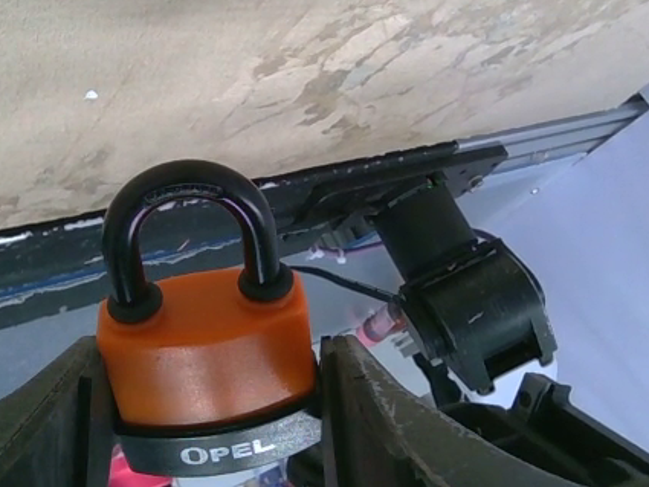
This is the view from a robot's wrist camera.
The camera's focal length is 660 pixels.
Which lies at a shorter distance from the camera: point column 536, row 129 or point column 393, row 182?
Point column 393, row 182
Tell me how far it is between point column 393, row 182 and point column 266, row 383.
0.364m
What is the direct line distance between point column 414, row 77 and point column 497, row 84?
0.094m
